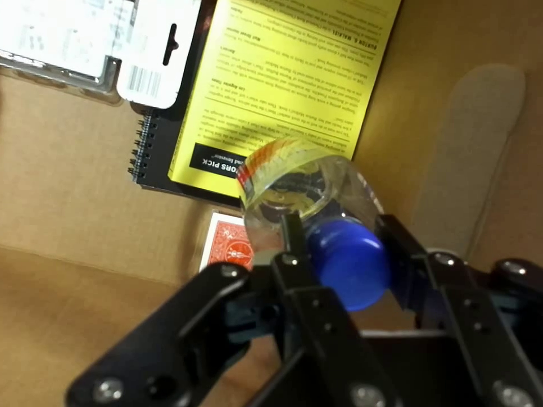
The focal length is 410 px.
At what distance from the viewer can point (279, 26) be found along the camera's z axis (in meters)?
0.318

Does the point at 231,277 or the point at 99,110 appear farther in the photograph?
the point at 99,110

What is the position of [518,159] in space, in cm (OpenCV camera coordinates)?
(10.6, -1.9, 17.8)

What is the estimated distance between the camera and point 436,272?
0.390 feet

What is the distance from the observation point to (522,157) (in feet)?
0.579

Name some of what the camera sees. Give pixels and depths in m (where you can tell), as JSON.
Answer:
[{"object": "playing cards", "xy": [231, 243], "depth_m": 0.365}, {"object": "spiral notebook", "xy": [159, 152], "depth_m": 0.344}, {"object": "yellow book", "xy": [288, 74], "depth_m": 0.326}, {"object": "clear bottle", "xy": [314, 187]}]

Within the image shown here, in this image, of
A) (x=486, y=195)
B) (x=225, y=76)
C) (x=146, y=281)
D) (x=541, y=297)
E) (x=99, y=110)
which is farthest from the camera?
(x=146, y=281)

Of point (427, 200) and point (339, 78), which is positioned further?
point (339, 78)

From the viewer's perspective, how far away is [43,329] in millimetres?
246

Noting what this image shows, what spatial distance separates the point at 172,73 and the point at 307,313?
0.277m

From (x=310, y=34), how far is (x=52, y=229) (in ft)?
0.872

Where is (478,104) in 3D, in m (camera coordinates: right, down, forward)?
(0.095, -0.046, 0.192)

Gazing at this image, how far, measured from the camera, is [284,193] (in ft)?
0.633

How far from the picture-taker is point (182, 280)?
376mm

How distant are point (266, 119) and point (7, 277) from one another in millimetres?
223

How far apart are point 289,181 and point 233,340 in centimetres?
9.3

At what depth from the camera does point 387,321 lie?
236mm

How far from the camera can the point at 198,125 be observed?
32.0 centimetres
